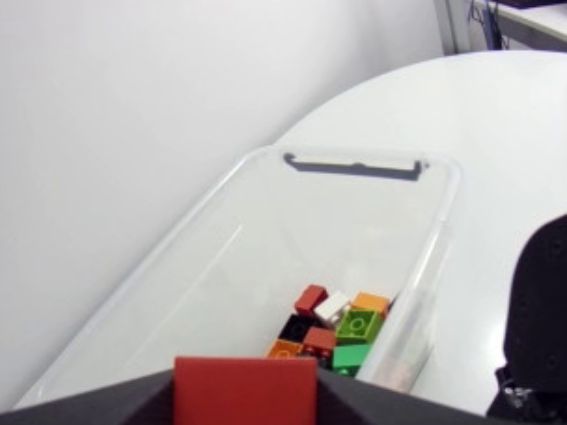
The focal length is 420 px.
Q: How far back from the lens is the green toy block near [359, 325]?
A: 357 millimetres
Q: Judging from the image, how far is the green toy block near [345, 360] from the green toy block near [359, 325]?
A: 52 millimetres
